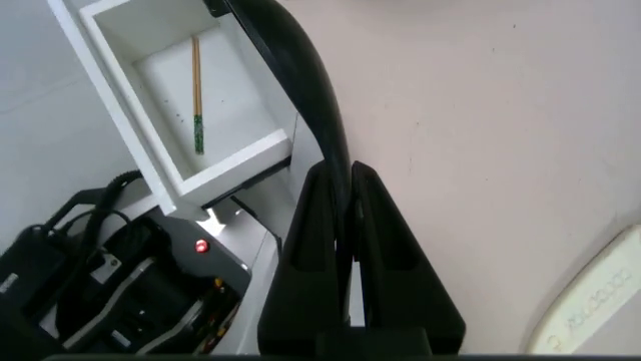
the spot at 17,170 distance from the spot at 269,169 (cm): 84.9
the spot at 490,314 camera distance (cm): 20.1
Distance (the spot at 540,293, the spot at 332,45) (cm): 21.1
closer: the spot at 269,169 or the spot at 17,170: spot at 269,169
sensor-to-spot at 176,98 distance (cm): 62.0
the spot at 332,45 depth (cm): 21.7
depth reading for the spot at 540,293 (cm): 20.7
